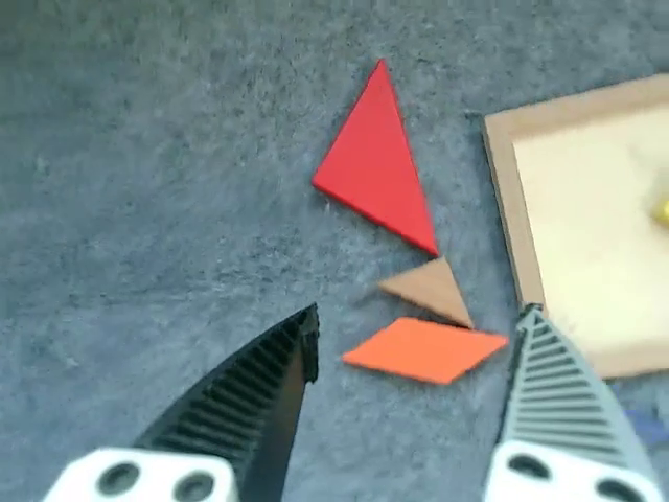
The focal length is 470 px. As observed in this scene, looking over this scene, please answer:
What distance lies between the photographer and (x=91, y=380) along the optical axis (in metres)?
0.238

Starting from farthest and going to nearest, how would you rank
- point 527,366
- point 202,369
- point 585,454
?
point 202,369
point 527,366
point 585,454

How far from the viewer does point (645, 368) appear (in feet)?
0.654

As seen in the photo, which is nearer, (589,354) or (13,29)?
(589,354)

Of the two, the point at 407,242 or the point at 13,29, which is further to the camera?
the point at 13,29

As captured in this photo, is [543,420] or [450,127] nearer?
[543,420]

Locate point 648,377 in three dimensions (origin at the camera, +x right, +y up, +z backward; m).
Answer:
(0.137, -0.054, -0.206)

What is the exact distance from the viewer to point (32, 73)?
0.245m

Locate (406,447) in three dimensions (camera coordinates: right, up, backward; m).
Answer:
(0.033, -0.090, -0.219)

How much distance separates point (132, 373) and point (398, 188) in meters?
0.158

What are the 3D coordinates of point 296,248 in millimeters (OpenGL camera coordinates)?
(-18, 2, -226)

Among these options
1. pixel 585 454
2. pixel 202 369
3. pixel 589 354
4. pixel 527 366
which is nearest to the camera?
pixel 585 454

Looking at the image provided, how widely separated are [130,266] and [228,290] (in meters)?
0.052

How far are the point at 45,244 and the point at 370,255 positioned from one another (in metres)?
0.166

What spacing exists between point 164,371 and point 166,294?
3.8 centimetres

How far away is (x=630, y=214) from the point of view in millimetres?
206

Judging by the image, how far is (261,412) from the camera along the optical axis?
0.302 feet

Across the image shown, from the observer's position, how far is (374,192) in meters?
0.214

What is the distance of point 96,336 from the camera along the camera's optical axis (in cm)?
23.8

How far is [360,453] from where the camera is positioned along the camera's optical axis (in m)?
0.221

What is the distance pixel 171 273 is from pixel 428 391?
5.33 inches

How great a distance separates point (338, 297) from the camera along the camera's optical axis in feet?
0.732

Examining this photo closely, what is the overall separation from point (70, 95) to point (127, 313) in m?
0.115
